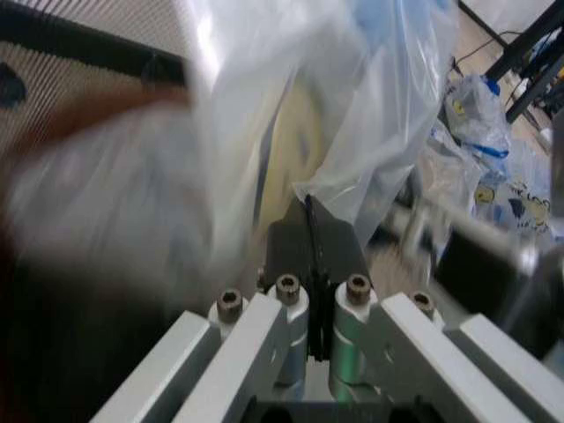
(1) Estimate how far from the lens the spot at (117, 34) is. Use millimetres.
Solution: 449 millimeters
(2) Estimate how far from the lens the spot at (104, 51) is. Use millimetres.
Solution: 454 millimeters
(3) Estimate how far from the lens the spot at (515, 218) is. Use millimetres.
Solution: 857 millimeters
